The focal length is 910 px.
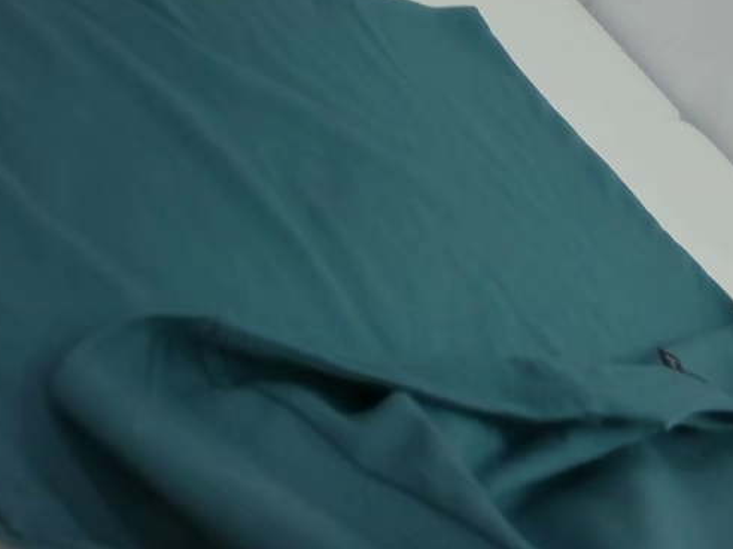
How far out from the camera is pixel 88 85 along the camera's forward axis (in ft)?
1.203

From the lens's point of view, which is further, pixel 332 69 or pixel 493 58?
pixel 493 58

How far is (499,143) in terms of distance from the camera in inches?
22.44

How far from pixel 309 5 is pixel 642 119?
1.343 ft

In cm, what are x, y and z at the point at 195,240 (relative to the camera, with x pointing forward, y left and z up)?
(34.0, 6.3, 1.3)

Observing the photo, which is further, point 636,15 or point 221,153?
point 636,15

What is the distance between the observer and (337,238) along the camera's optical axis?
1.297 ft

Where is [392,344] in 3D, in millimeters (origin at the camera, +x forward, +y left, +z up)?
(364, -10, -28)

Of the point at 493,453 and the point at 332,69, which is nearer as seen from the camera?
the point at 493,453

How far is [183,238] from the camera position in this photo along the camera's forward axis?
0.338 meters

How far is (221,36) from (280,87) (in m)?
0.040

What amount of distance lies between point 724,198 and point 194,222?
605mm

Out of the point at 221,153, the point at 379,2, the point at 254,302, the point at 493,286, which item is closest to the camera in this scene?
the point at 254,302

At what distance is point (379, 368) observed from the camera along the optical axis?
33.9 cm

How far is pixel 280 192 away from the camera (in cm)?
39.4

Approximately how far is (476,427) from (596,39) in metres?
0.707

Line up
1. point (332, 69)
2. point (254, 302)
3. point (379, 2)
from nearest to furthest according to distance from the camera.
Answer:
point (254, 302)
point (332, 69)
point (379, 2)

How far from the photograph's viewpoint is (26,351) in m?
0.270

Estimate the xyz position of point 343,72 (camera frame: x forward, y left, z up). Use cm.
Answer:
(51.7, 1.3, 11.6)

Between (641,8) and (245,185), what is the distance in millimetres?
760

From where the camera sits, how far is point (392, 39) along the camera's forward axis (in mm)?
590

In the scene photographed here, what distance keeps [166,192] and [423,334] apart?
120 mm

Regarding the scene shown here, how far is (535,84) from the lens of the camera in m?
0.718
